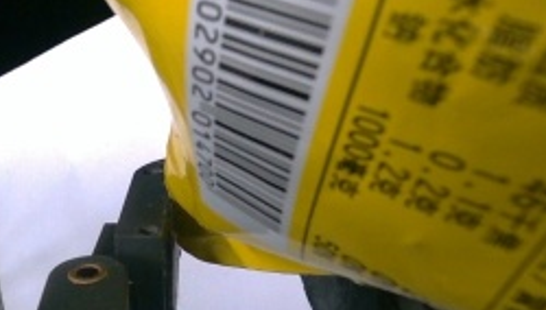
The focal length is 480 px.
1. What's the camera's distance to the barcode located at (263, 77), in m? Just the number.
0.065
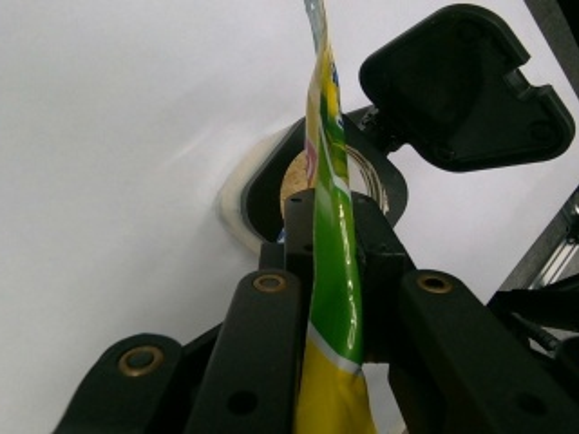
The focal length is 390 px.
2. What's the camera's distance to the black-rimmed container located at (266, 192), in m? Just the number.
0.183
